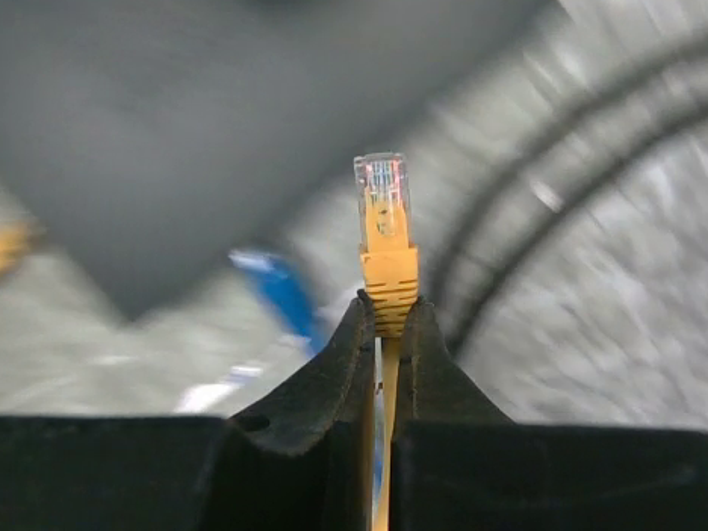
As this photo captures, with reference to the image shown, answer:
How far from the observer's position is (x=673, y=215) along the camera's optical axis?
0.19 metres

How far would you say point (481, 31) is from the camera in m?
0.18

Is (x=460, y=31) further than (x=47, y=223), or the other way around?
(x=47, y=223)

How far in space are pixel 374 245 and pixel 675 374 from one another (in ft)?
0.47

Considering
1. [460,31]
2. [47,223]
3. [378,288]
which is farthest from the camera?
[47,223]

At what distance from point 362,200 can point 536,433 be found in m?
0.10

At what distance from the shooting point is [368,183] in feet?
0.43

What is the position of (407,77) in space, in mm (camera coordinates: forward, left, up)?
(186, -17, 59)

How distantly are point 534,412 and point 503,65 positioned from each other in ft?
0.41

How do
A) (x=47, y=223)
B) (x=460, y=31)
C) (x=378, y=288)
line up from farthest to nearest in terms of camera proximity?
(x=47, y=223) > (x=460, y=31) > (x=378, y=288)

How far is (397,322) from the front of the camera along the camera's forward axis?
12.7cm

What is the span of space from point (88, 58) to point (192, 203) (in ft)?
0.18

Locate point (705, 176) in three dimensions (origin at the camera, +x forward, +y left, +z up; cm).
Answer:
(19.0, -11.9, 3.0)

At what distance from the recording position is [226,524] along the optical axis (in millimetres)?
37

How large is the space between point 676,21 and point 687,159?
1.76 inches

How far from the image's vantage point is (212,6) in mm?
182

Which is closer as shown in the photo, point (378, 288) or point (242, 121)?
point (378, 288)

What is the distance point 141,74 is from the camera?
189 mm

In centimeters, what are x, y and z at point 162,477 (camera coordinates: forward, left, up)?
(3.4, 1.0, -1.2)

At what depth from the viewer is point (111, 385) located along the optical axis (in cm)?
22.1

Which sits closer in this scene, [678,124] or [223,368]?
[678,124]

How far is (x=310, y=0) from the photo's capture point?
0.18m

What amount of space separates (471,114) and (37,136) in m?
0.14
